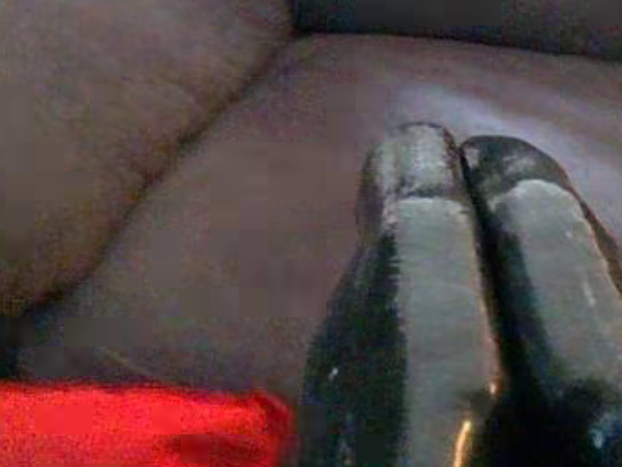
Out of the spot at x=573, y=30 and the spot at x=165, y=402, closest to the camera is the spot at x=165, y=402.
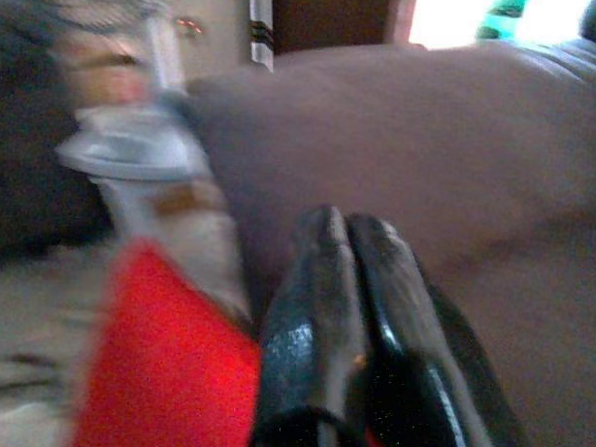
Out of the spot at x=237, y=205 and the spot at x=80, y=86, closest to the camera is the spot at x=237, y=205.
